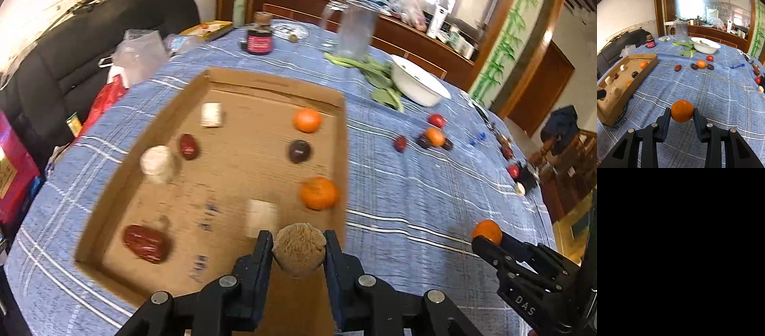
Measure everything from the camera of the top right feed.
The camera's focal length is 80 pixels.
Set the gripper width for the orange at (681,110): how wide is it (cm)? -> approximately 3.3 centimeters
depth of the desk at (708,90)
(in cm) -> approximately 21.2 centimeters
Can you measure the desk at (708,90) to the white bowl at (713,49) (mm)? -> approximately 226 millimeters
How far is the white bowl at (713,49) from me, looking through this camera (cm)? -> approximately 31.5 centimeters
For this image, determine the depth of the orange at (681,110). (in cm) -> approximately 10.6 centimeters
